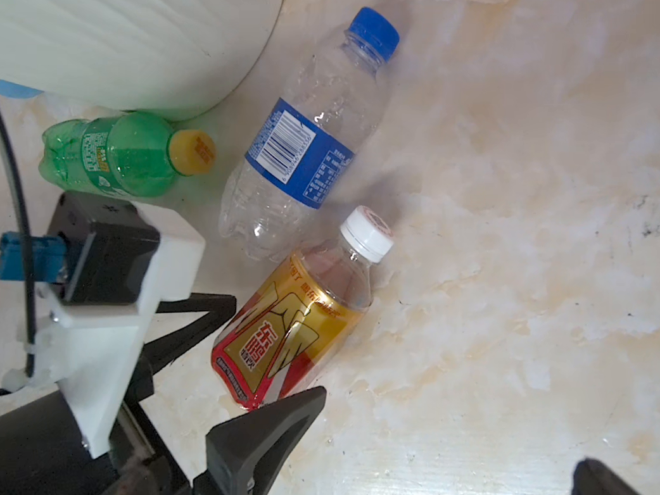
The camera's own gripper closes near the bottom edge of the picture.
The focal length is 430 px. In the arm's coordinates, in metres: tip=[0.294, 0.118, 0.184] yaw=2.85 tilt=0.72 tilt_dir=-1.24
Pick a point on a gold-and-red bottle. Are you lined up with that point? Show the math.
Gold-and-red bottle: pixel (294, 329)
Going straight down, the gripper lands at: (493, 362)
Offset right in the image ≈ -0.100 m
Offset up in the image ≈ 0.018 m
Image right, in the arm's axes = (cos(yaw), sin(yaw)) = (cos(2.85), sin(2.85)) = (-0.958, 0.287)
Image up, in the arm's axes = (-sin(yaw), cos(yaw)) = (-0.287, -0.958)
Move = offset right × image right + offset up × image up = -0.100 × (-0.958, 0.287) + 0.018 × (-0.287, -0.958) = (0.091, -0.046) m
New position = tip + move = (0.294, 0.118) + (0.091, -0.046) = (0.385, 0.072) m
Distance to move = √(0.091² + (-0.046)²) = 0.102 m
Lined up (within 0.02 m)? 0.102 ≥ 0.02, so no
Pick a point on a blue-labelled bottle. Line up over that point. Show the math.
Blue-labelled bottle: pixel (300, 159)
Going straight down, the gripper lands at: (493, 362)
Offset right in the image ≈ -0.099 m
Offset up in the image ≈ 0.112 m
Image right, in the arm's axes = (cos(yaw), sin(yaw)) = (cos(2.85), sin(2.85)) = (-0.958, 0.287)
Image up, in the arm's axes = (-sin(yaw), cos(yaw)) = (-0.287, -0.958)
Move = offset right × image right + offset up × image up = -0.099 × (-0.958, 0.287) + 0.112 × (-0.287, -0.958) = (0.063, -0.136) m
New position = tip + move = (0.294, 0.118) + (0.063, -0.136) = (0.357, -0.018) m
Distance to move = √(0.063² + (-0.136)²) = 0.150 m
Lined up already (within 0.02 m)? 0.150 ≥ 0.02, so no
